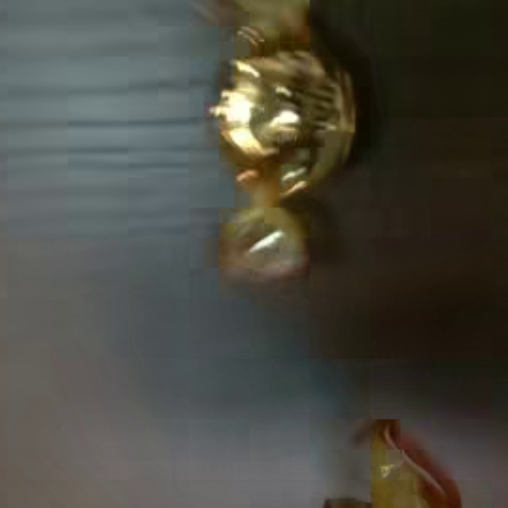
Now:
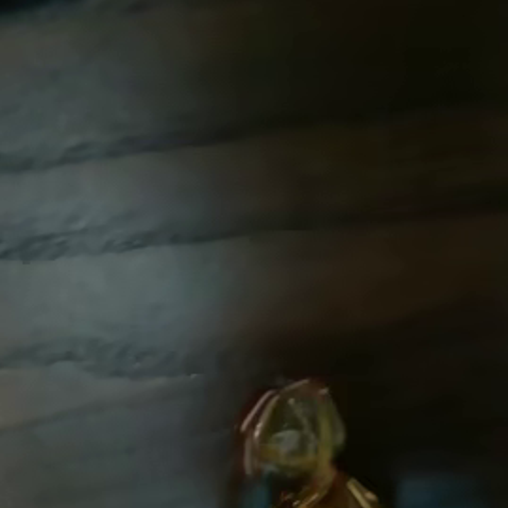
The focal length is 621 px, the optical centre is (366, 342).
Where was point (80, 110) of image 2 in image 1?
out of view
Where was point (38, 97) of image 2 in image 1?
out of view
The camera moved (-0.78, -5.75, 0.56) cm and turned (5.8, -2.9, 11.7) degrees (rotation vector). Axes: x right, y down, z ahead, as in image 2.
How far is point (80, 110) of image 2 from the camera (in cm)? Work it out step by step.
Match in image 1: out of view, so can't triangulate
Depth by eye ~ 8.7 cm
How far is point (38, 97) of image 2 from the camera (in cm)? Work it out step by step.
Match in image 1: out of view, so can't triangulate
Depth by eye ~ 8.6 cm
